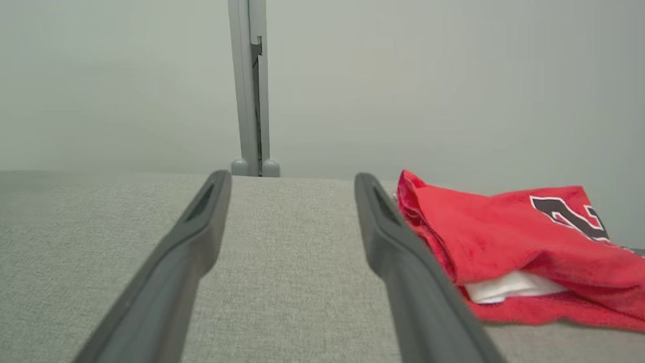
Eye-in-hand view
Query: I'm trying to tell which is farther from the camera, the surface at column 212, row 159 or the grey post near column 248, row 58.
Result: the surface at column 212, row 159
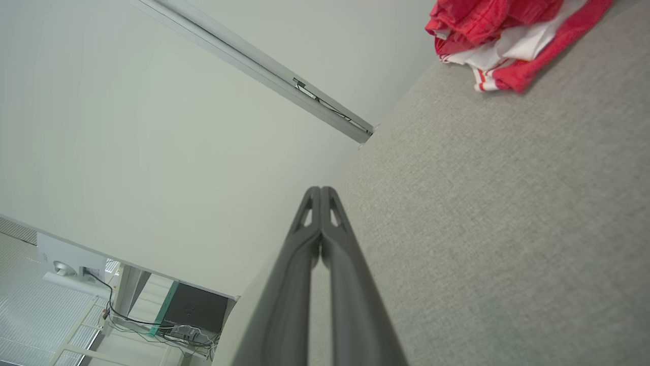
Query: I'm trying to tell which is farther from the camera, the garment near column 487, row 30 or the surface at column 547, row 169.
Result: the garment near column 487, row 30
